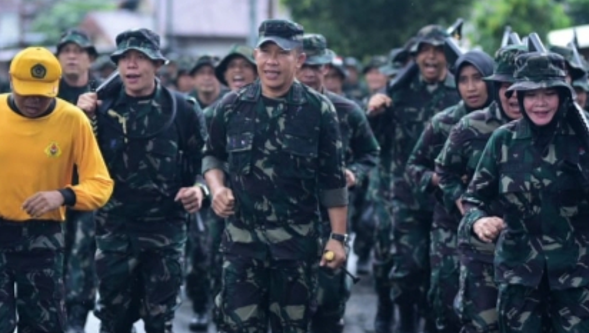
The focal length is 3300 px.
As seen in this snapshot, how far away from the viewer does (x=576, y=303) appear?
16352mm

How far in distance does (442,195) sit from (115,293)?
2.84m

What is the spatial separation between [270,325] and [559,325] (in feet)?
6.47

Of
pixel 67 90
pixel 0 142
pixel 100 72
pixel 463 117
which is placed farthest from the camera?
pixel 100 72

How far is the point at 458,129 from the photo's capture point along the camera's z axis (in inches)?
754

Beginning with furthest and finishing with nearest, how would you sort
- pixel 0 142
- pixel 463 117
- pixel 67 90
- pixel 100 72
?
pixel 100 72 → pixel 67 90 → pixel 463 117 → pixel 0 142

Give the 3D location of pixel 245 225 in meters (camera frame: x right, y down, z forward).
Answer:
(-0.26, 0.31, 17.54)

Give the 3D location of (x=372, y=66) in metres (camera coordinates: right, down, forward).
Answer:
(0.89, -1.14, 37.61)

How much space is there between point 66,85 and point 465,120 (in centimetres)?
638

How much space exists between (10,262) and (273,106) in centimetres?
197

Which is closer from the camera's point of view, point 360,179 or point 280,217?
point 280,217

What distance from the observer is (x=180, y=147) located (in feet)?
62.6

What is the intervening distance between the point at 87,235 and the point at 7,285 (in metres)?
7.70

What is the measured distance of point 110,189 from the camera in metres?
16.6

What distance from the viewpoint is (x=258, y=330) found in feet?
57.6

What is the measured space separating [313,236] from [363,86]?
30275 mm

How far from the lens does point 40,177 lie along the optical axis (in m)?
16.3

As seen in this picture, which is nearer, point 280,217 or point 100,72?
point 280,217

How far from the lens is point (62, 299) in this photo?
16624 mm

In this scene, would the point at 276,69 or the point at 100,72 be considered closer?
the point at 276,69

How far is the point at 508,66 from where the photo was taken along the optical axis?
742 inches

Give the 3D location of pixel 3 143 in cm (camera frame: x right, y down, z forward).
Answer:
(-144, -11, 1626)

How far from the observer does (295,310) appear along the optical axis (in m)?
17.5
